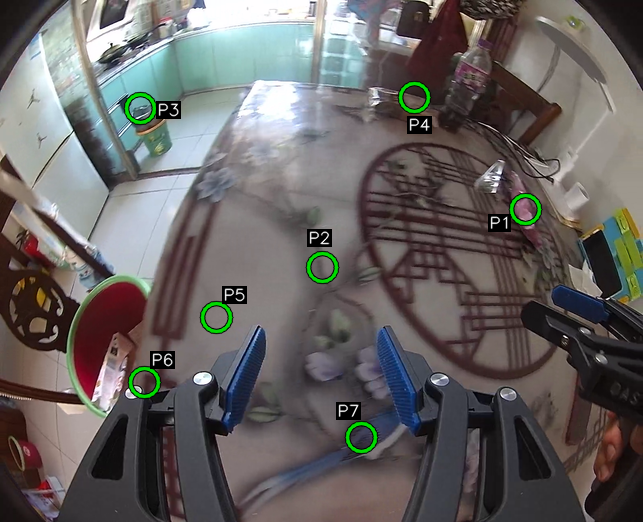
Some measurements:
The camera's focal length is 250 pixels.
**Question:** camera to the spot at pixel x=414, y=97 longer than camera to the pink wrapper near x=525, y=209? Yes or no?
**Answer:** Yes

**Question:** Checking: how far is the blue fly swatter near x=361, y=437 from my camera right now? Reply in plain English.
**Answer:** In this image, the depth of the blue fly swatter near x=361, y=437 is roughly 0.189 meters.

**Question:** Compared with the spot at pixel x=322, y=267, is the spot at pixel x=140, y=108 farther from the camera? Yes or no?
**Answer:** Yes

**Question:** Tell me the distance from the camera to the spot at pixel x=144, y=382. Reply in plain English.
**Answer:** The camera sees the spot at pixel x=144, y=382 at a depth of 0.187 meters.

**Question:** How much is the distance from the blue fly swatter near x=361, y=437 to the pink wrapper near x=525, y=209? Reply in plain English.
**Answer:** The direct distance between the blue fly swatter near x=361, y=437 and the pink wrapper near x=525, y=209 works out to 0.418 meters.

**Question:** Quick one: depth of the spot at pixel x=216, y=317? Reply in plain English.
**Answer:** The distance from the camera to the spot at pixel x=216, y=317 is 0.228 meters.

